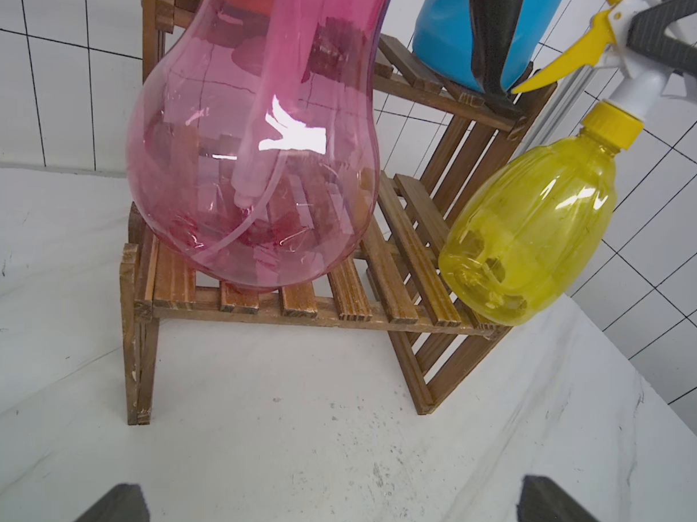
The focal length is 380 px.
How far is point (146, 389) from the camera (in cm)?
30.0
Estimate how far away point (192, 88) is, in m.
0.177
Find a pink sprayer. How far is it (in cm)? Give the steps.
Pixel: (253, 166)
Opposite edges: (138, 97), (372, 117)
Size in pixels = sqrt((372 - 138)^2 + (117 - 97)^2) = 235 px
Actual size ≈ 11.7 cm
Distance from the camera = focal length * actual size / size in pixels = 380 * 11.7 / 235 = 18.9 cm
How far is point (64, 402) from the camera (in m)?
0.303
